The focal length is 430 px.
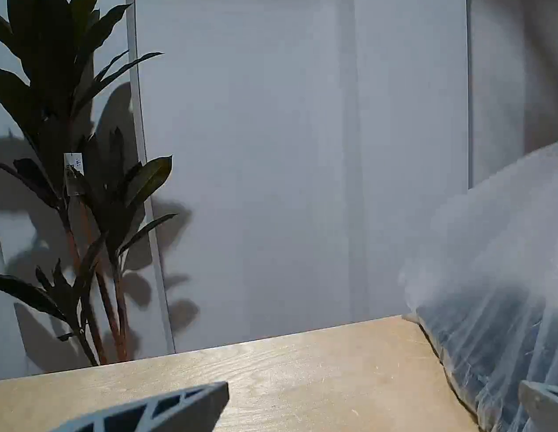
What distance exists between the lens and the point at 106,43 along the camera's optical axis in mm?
1494

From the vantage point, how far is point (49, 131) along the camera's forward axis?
128.6 cm

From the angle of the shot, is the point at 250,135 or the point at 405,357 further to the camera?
the point at 250,135

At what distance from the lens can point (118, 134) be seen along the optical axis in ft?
4.894

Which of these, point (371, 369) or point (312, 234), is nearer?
point (371, 369)

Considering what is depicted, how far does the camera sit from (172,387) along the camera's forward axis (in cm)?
43.9

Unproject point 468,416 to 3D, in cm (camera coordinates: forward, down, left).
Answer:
(31.8, 16.8, -15.3)

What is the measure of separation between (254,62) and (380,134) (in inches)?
22.33

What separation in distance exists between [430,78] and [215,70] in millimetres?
848

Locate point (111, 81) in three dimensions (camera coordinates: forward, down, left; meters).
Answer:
(1.375, -0.405, 0.507)

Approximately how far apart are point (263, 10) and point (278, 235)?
2.930 ft

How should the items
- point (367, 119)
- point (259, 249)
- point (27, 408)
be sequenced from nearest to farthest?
point (27, 408) < point (367, 119) < point (259, 249)

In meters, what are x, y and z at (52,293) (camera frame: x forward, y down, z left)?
(1.320, 0.220, 0.675)

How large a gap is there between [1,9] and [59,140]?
56.1 cm

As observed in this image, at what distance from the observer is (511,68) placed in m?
1.961

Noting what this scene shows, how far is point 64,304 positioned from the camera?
1319mm

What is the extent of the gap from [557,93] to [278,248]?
1659 mm

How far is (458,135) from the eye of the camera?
5.747ft

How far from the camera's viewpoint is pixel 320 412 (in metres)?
0.361

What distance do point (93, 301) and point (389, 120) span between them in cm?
127.9

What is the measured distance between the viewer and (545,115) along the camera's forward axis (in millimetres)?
2020

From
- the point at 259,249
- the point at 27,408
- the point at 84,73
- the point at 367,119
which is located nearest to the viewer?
the point at 27,408

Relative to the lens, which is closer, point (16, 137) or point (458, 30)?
point (16, 137)
